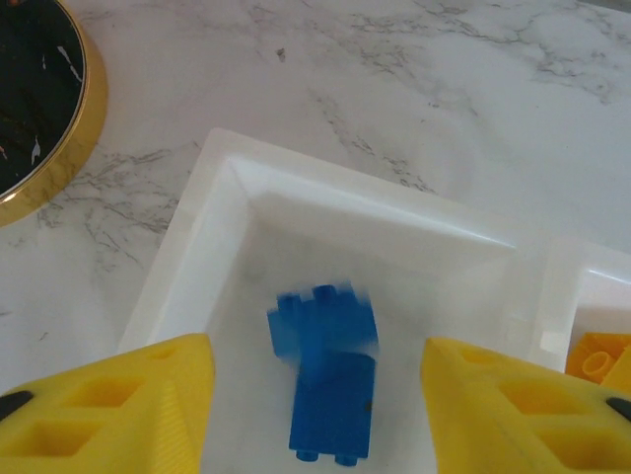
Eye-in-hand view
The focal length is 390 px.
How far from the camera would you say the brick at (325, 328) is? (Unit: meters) ~0.141 m
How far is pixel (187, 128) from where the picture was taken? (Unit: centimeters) ~22.0 cm
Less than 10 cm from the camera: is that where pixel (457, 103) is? nope
